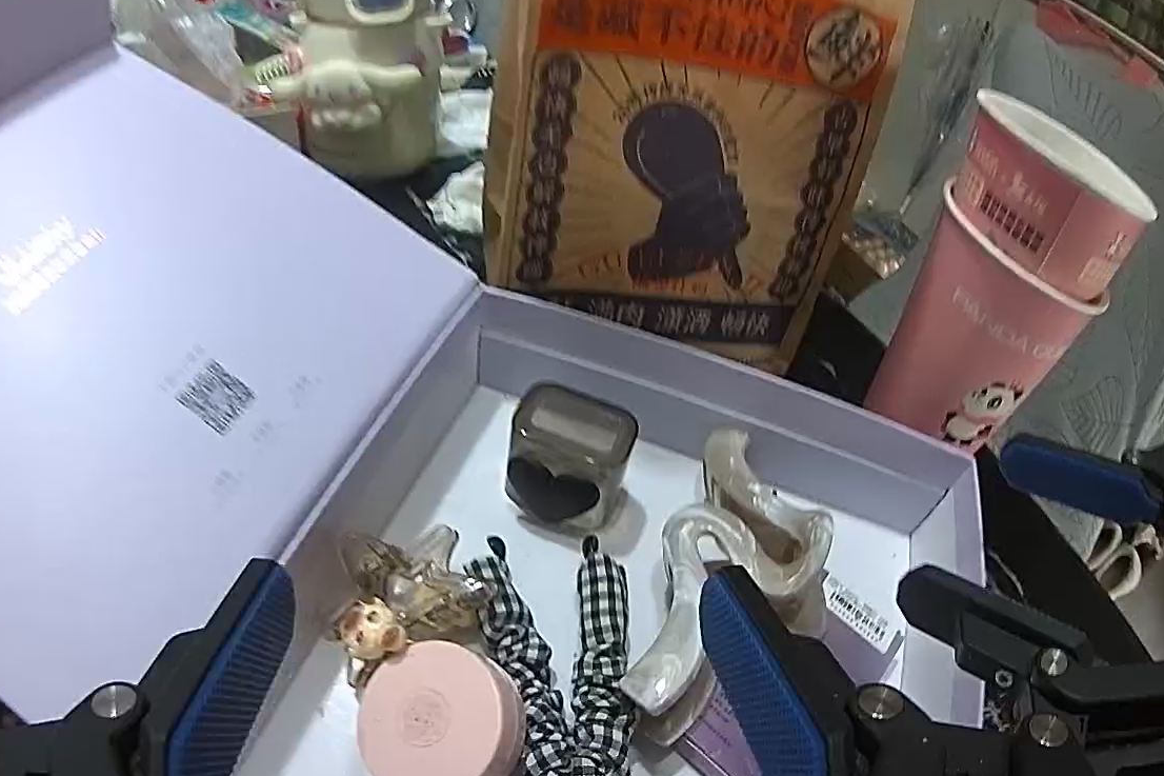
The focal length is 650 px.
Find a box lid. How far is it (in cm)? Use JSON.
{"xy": [20, 316], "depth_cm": 16.6}
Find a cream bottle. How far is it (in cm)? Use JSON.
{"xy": [368, 42], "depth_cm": 33.6}
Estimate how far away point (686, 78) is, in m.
0.20
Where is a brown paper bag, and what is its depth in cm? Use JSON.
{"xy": [693, 105], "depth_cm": 21.1}
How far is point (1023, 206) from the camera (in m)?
0.16
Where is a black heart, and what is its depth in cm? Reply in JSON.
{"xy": [556, 492], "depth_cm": 23.2}
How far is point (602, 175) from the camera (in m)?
0.23
